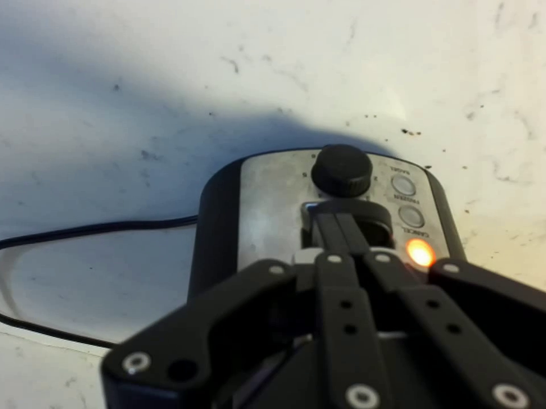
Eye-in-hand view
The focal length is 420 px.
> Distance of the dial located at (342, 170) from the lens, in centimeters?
Approx. 19cm
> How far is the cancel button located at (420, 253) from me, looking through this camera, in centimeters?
Approx. 19cm
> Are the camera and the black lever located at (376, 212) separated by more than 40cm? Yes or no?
No
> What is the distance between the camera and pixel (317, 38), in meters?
Approx. 0.20m
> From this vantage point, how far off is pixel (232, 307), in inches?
Approx. 4in
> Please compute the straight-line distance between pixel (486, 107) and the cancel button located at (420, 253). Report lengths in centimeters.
Approx. 10cm
